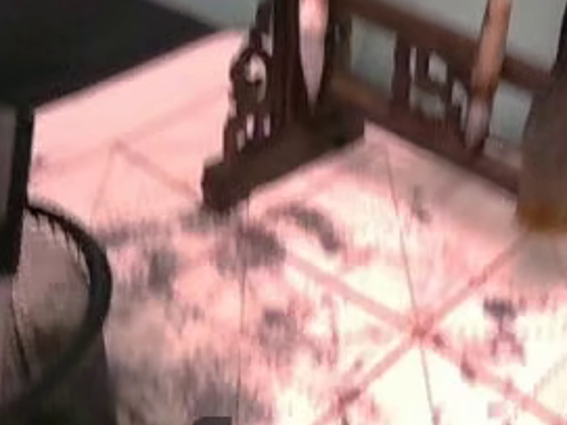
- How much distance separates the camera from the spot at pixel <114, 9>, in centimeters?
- around 57.1 cm
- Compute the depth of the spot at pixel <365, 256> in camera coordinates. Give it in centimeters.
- around 36.7 cm
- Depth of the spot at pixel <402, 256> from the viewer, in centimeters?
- around 36.7 cm
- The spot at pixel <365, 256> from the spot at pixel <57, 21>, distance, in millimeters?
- around 302 mm
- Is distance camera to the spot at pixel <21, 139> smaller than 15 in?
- yes
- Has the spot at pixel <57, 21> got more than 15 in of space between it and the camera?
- yes
